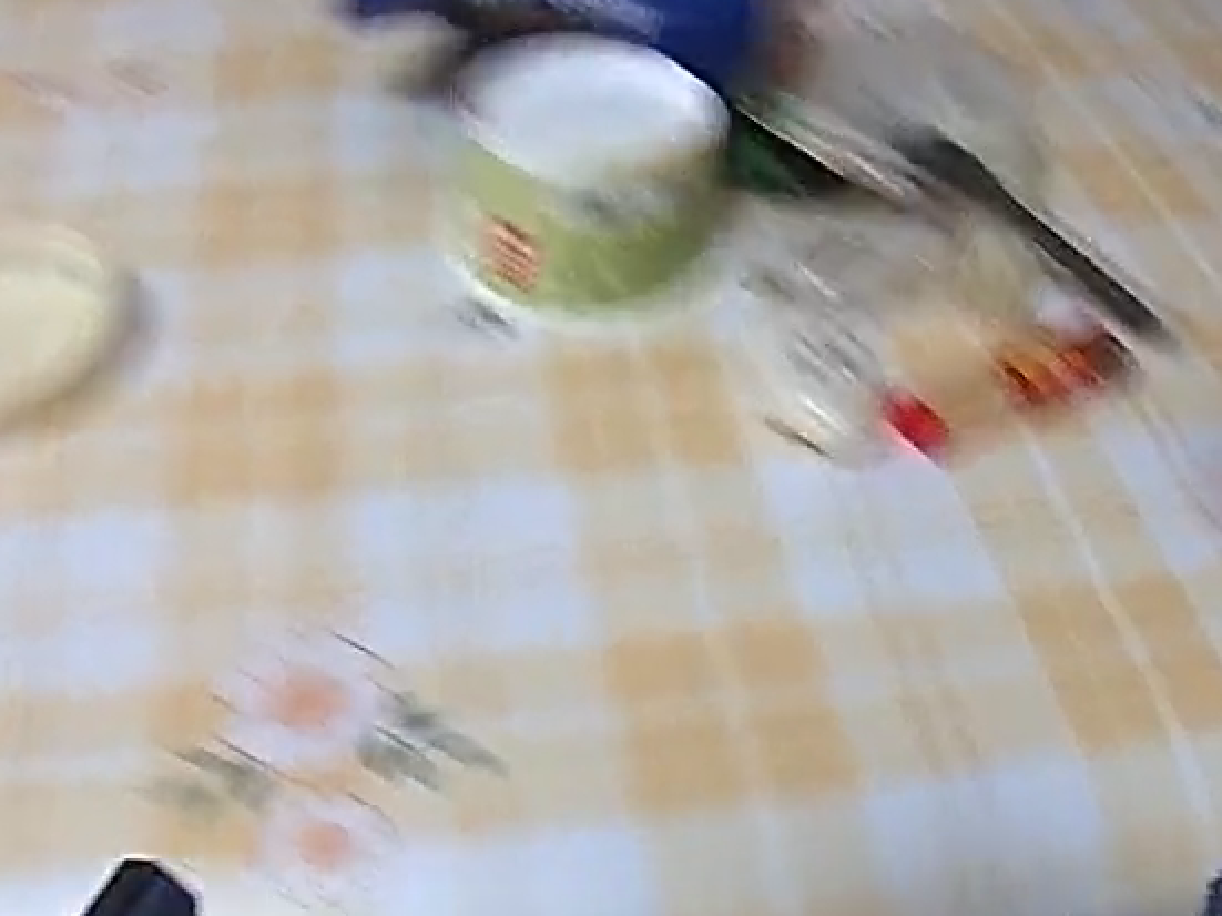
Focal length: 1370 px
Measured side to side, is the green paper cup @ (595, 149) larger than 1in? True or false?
True
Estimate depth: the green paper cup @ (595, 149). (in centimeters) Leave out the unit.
37.8
